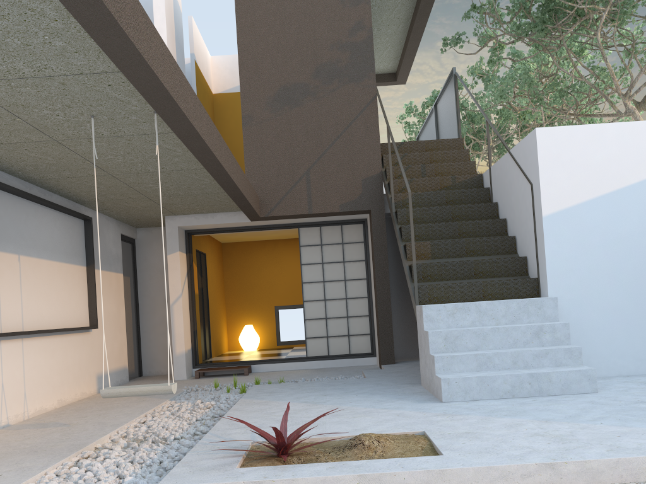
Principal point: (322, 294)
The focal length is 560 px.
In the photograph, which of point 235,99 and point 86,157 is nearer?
point 86,157

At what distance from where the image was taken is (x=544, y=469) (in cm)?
250

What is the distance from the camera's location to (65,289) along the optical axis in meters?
5.83

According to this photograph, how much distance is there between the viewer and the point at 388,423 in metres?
3.55

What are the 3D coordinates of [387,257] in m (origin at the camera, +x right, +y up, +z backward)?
(0.81, 0.47, -7.08)

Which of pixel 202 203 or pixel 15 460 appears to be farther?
pixel 202 203

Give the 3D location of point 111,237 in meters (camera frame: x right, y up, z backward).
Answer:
(-2.75, 0.75, -7.25)

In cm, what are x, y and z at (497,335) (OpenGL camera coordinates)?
(143, -34, -456)

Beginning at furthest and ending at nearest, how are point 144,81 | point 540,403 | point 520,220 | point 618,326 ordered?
1. point 520,220
2. point 618,326
3. point 540,403
4. point 144,81

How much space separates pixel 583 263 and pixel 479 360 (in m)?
1.45

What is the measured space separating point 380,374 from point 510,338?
1891 mm

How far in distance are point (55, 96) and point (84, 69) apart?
459 millimetres

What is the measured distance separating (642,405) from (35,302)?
505cm

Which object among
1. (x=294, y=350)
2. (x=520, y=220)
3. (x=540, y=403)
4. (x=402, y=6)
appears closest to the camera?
(x=540, y=403)

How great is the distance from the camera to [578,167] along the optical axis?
495 cm

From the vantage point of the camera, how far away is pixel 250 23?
7168mm

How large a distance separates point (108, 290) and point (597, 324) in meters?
5.56

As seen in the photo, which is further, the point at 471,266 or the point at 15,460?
the point at 471,266

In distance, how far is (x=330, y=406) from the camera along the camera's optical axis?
4.28 metres

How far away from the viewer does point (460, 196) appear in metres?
6.37

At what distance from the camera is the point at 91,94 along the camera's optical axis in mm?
3330

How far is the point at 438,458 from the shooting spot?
268cm

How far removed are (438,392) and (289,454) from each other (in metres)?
1.69
